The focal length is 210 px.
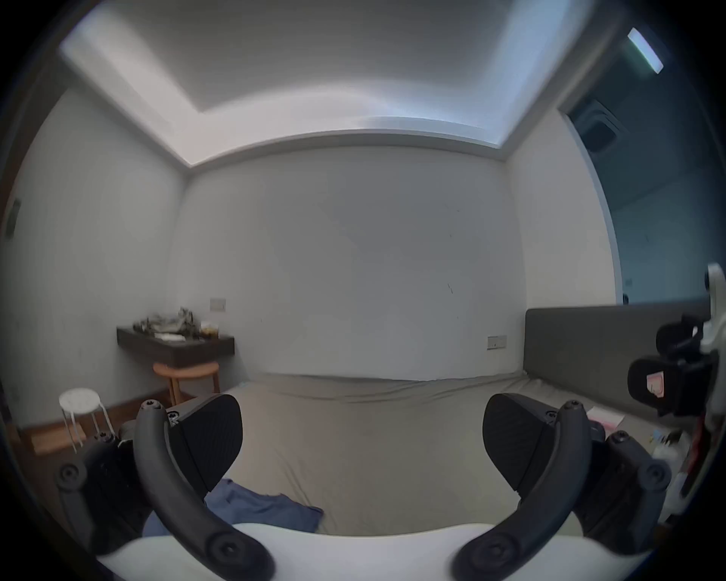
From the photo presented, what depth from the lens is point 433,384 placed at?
1.286 meters

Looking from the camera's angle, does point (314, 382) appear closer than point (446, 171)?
Yes

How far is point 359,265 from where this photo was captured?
4.871ft

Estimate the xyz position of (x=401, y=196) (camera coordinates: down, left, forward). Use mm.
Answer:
(-719, -288, 1516)

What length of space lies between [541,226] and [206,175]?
3.061m

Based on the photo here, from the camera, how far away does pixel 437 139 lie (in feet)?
4.638

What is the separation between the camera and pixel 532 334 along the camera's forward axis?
4.050ft

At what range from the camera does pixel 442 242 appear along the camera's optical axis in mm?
1470

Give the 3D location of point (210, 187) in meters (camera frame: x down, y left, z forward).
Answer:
(-1.026, 1.505, 1.614)

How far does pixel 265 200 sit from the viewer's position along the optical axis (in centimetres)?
156.9

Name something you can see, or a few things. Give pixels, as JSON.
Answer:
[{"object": "crumpled blue short-sleeved shirt", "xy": [260, 510]}]

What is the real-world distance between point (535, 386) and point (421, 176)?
1737 mm

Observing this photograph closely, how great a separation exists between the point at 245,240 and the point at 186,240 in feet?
2.433

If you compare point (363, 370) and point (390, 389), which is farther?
point (363, 370)

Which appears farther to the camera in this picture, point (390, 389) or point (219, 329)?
point (219, 329)

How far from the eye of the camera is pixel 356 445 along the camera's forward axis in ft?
2.175

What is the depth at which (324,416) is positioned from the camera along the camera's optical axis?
2.865ft

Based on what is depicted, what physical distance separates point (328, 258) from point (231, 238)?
884mm
